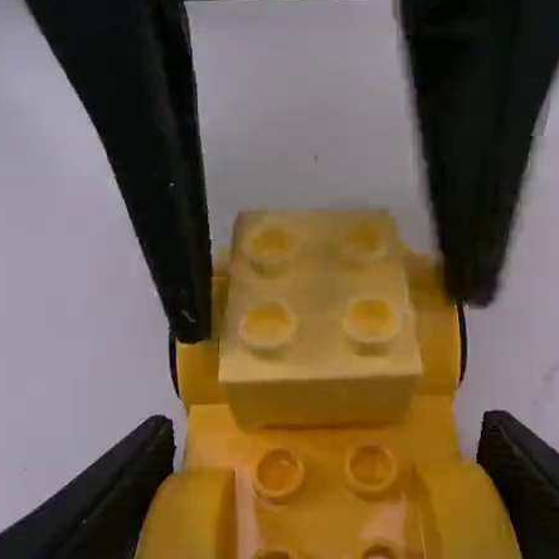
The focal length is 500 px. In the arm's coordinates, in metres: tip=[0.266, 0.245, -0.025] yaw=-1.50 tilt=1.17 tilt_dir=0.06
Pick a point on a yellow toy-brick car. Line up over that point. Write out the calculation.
Yellow toy-brick car: pixel (324, 443)
Where the gripper would land: (333, 443)
Offset right in the image ~ -0.001 m
Offset up in the image ~ -0.003 m
Image right, in the arm's axes = (cos(yaw), sin(yaw)) = (cos(-1.50), sin(-1.50)) = (0.071, -0.997)
Image up, in the arm's axes = (-sin(yaw), cos(yaw)) = (0.997, 0.071)
Move = offset right * image right + offset up * image up = -0.001 * (0.071, -0.997) + (-0.003) * (0.997, 0.071) = (-0.003, 0.001) m
Goal = tip + move = (0.266, 0.245) + (-0.003, 0.001) = (0.263, 0.246) m
Length of the move = sqrt((-0.003)**2 + 0.001**2) = 0.003 m
Lined up before the move (within 0.02 m)? 0.003 < 0.02, so yes
